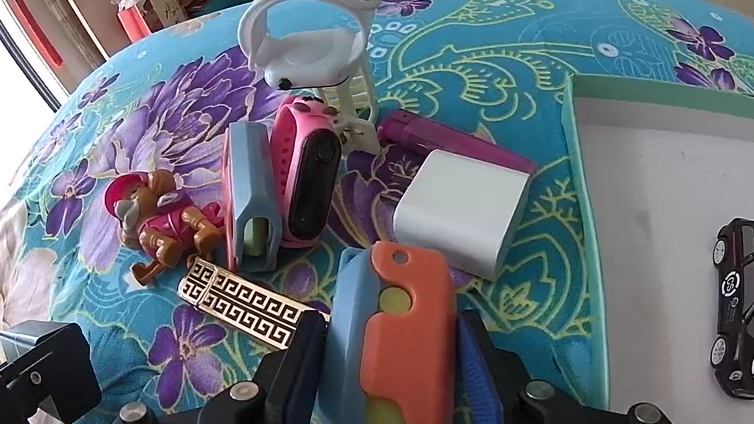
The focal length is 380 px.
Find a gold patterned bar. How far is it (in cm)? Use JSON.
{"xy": [260, 312], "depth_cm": 13.5}
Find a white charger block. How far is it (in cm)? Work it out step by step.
Pixel: (461, 208)
Edge pixels: (408, 188), (514, 229)
Apparent size = √((514 − 408)² + (229 − 188)²) = 114 px
Actual size ≈ 4.3 cm
Depth = focal length × actual size / apparent size = 380 × 4.3 / 114 = 14.3 cm
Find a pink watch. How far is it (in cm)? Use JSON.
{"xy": [304, 144], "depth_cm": 14.0}
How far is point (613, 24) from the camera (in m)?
0.213
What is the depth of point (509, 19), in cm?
22.9
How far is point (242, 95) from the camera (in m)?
0.242
